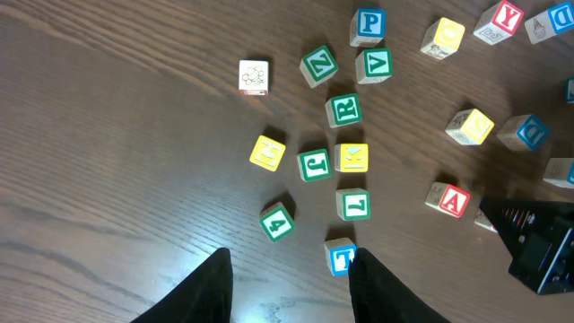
Input: An arm moving in from the image's right side grabs the first object it reaches horizontally. Which is it, the red-edged block at pixel 447,197 or the yellow block at pixel 265,155?
Output: the red-edged block
Input: Trimming a strip off just one side edge, which side, left or right, would you crop to cut out the red-edged block at pixel 447,197 but keep the yellow block at pixel 265,155?
Output: right
